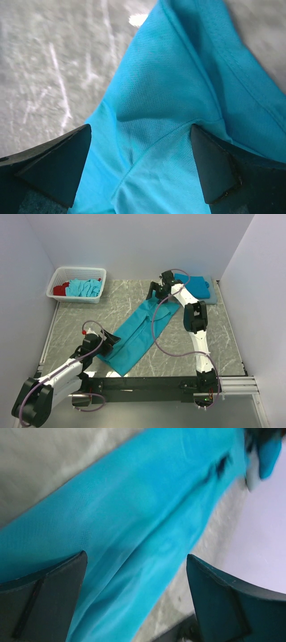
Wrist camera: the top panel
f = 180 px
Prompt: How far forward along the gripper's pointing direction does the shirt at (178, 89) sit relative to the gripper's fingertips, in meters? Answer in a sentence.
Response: To be level with the shirt at (178, 89), the gripper must still advance 0.014 m.

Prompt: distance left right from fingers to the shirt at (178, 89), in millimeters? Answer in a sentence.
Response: In the left-right direction, the shirt at (178, 89) is displaced from the claw by 30 mm right.

